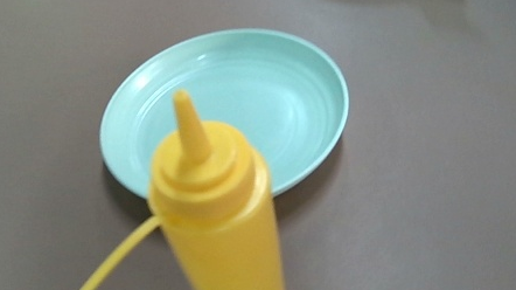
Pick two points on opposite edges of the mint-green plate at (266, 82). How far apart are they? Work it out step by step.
Actual span ≈ 19.7 cm
Edges: (104, 115), (347, 109)
Span in pixels = √((347 − 104)² + (115 − 109)²) = 243 px
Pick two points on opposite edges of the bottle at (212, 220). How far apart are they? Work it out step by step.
Actual span ≈ 4.5 cm
Edges: (169, 243), (270, 190)
Span in pixels = √((270 − 169)² + (243 − 190)²) = 114 px
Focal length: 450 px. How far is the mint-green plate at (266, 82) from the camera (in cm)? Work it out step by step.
Distance = focal length × actual span ÷ span in pixels = 450 × 19.7 ÷ 243 = 36.5 cm
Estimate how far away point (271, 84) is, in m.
0.39
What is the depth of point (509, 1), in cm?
40.8
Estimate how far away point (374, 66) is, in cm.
39.2
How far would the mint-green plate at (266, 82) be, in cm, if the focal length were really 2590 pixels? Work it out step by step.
Distance = focal length × actual span ÷ span in pixels = 2590 × 19.7 ÷ 243 = 210.0 cm
